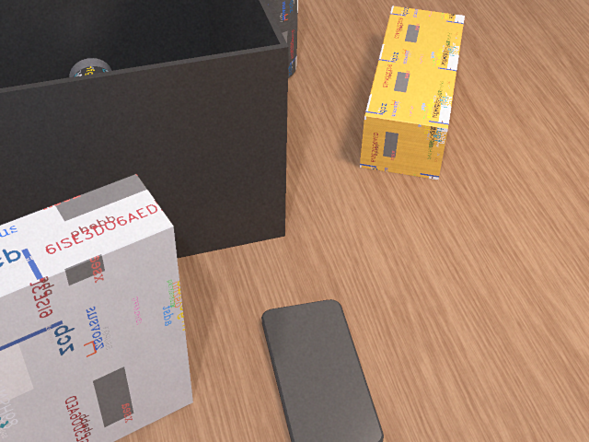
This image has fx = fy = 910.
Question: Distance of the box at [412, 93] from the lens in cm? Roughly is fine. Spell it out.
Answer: ninety-two centimetres

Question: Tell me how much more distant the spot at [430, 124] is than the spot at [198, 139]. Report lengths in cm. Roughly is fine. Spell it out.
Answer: thirteen centimetres

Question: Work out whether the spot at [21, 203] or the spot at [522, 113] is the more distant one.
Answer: the spot at [522, 113]

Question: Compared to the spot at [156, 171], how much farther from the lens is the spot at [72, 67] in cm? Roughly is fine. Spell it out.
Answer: twenty-five centimetres

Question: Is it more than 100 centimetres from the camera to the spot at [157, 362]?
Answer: no

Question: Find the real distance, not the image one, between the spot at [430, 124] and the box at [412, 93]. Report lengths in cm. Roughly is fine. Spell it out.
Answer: five centimetres

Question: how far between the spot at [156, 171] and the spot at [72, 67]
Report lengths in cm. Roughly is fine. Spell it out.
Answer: thirty-one centimetres

